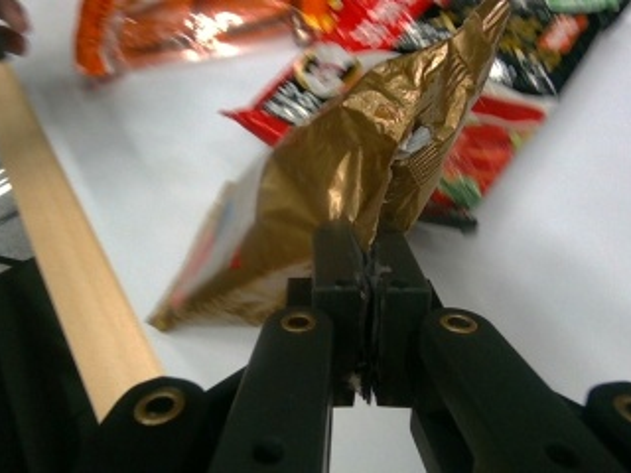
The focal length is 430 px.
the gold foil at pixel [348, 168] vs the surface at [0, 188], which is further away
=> the surface at [0, 188]
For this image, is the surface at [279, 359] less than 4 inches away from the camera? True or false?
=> true
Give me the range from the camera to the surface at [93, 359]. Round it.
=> 10 inches
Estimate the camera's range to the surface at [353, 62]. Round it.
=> 10 inches
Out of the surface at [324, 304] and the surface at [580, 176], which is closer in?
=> the surface at [324, 304]
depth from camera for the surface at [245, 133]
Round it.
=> 11 inches
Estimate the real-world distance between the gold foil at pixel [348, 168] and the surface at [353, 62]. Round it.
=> 7 inches
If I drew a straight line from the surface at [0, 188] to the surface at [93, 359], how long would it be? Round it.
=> 47 inches
